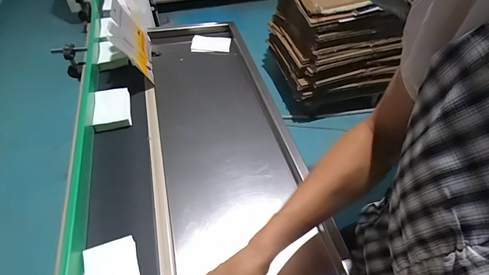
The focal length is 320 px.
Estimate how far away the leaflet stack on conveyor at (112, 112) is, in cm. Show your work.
Endpoints: (112, 89), (112, 129)
True size ≈ 8.3 cm
Size in pixels = 129 - 89 = 40 px
Distance = focal length * true size / size in pixels = 320 * 8.3 / 40 = 66.4 cm
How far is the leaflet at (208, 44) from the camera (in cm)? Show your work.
Endpoints: (191, 43), (230, 45)
True size ≈ 10.4 cm
Size in pixels = sqrt((230 - 191)^2 + (45 - 43)^2) = 39 px
Distance = focal length * true size / size in pixels = 320 * 10.4 / 39 = 85.3 cm
